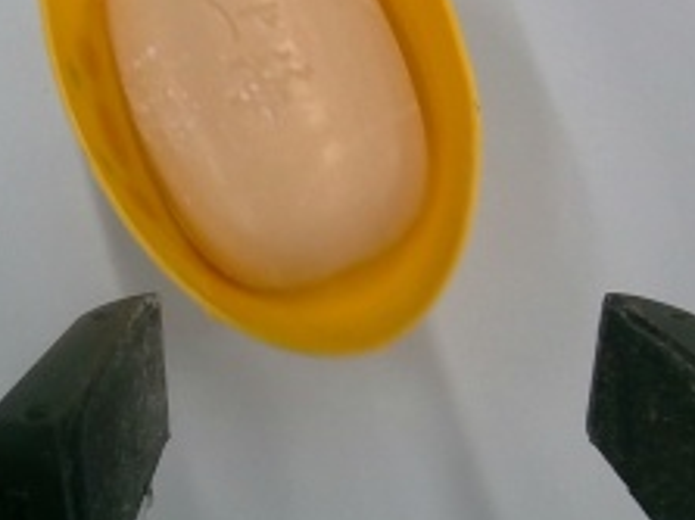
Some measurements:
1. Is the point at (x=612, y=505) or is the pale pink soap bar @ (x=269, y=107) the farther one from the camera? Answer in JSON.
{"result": "point at (x=612, y=505)"}
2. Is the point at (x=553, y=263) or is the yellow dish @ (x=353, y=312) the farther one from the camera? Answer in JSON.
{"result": "point at (x=553, y=263)"}
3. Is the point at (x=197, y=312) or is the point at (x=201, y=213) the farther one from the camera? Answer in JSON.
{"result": "point at (x=197, y=312)"}
